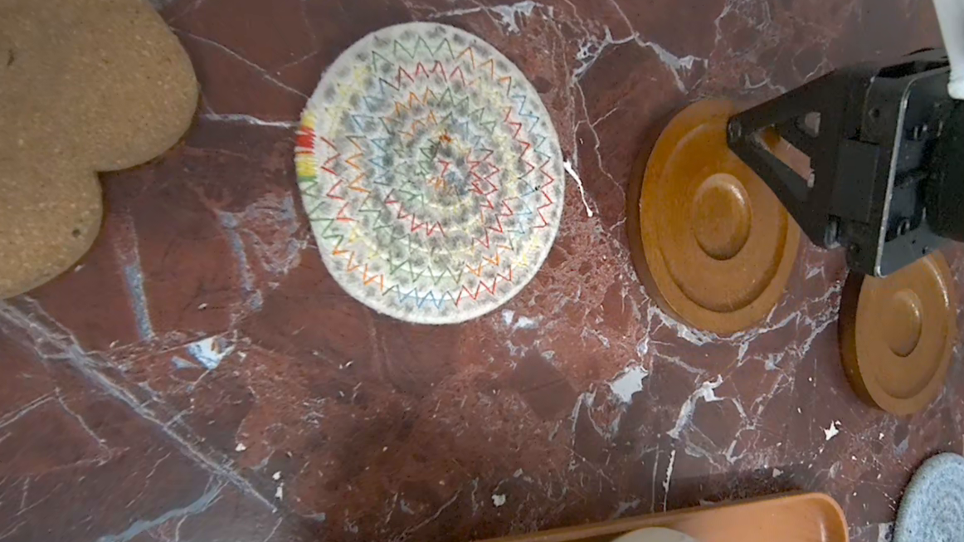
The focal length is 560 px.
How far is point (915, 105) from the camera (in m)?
0.186
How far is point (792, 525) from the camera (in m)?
0.324
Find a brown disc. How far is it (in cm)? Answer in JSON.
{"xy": [716, 236], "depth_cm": 28.4}
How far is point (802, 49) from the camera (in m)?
0.319
